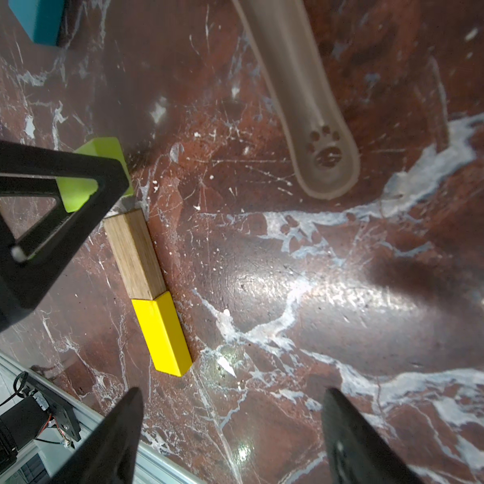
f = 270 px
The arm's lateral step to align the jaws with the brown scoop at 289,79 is 2.0 cm right.
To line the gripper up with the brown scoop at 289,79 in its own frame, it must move 9.3 cm up.
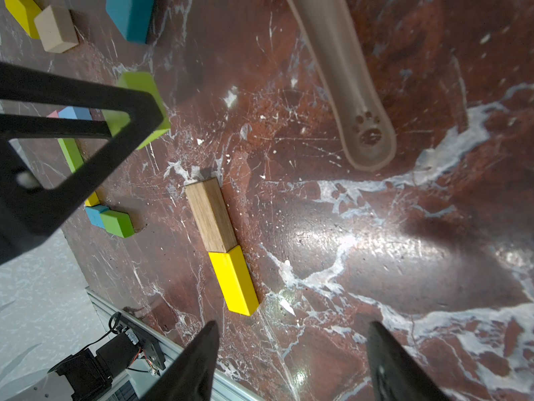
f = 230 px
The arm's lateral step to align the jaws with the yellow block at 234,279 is 5.3 cm left.
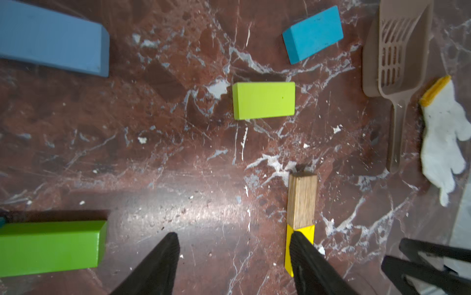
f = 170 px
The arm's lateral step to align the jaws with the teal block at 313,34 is 7.8 cm right.
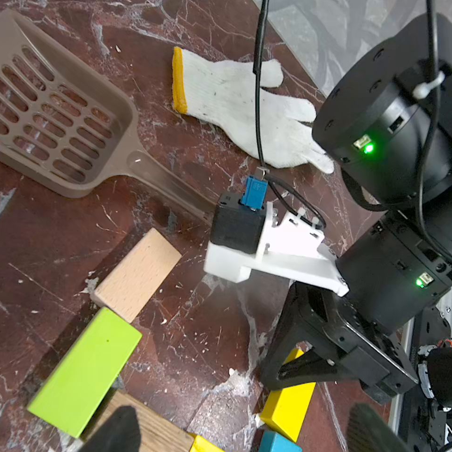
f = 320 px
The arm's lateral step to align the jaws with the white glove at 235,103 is 0.8 cm left.
